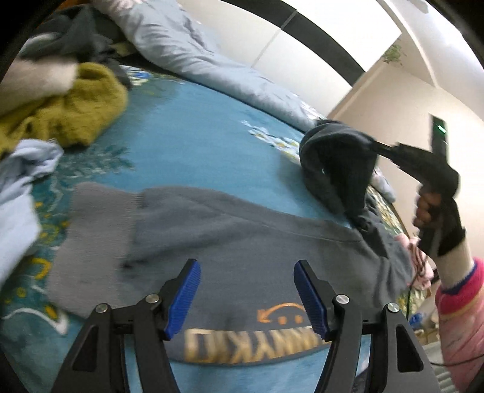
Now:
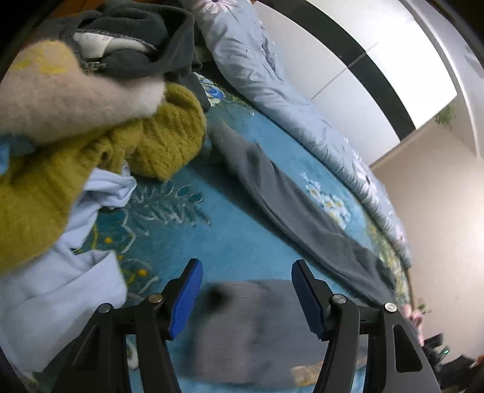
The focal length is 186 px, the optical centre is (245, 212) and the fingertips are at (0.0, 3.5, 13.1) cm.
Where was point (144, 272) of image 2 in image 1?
[67, 223]
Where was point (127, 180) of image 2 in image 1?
[51, 147]
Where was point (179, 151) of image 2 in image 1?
[97, 114]
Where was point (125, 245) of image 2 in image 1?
[52, 204]
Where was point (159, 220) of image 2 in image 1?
[83, 176]
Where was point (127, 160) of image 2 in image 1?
[55, 136]
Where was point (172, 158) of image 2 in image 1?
[92, 121]
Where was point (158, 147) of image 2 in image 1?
[77, 115]
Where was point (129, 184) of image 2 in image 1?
[56, 153]
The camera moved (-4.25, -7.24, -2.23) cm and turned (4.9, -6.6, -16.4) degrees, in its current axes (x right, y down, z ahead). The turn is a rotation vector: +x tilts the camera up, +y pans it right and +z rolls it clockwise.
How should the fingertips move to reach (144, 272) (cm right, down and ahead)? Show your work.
Same point in image 1: (67, 223)
Lens distortion: too large to triangulate
Estimated depth: about 13.7 cm
Right of the camera: about -8.6 cm
Down from the camera: about 5.2 cm
From the fingertips = (right, down, depth) - fingertips = (-8.6, 5.2, 13.7) - (0.0, 3.5, 13.1) = (-8.6, 1.7, 0.6) cm
Between the fingers? no
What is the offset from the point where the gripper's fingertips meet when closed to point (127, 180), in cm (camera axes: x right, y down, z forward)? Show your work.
Same point in image 1: (51, 147)
Lens distortion: too large to triangulate
Estimated depth: about 14.0 cm
Right of the camera: about -10.4 cm
Down from the camera: about -2.8 cm
From the fingertips = (right, down, depth) - fingertips = (-10.4, -2.8, 14.0) - (0.0, 3.5, 13.1) = (-10.4, -6.3, 0.9) cm
Between the fingers? no
